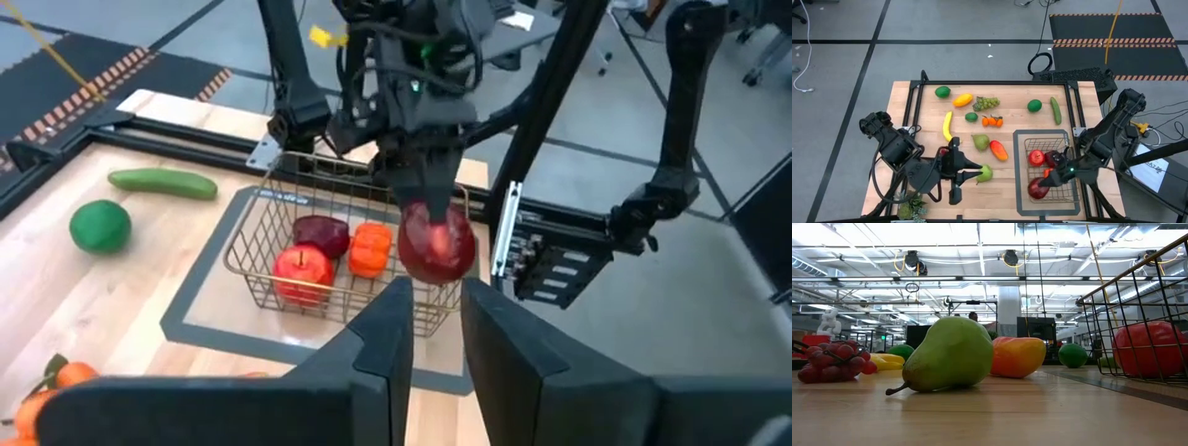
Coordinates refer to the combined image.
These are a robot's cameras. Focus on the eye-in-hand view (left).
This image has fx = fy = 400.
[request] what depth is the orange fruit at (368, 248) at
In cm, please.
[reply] Approximately 55.5 cm.
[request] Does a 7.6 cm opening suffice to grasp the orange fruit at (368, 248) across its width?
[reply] Yes.
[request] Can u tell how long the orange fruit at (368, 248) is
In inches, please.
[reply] Approximately 3.1 in.
